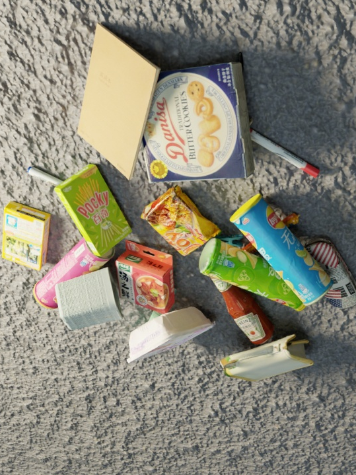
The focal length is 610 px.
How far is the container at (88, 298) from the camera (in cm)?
121.6
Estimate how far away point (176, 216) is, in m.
1.13
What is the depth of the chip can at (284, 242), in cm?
108.5
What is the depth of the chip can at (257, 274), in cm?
114.1
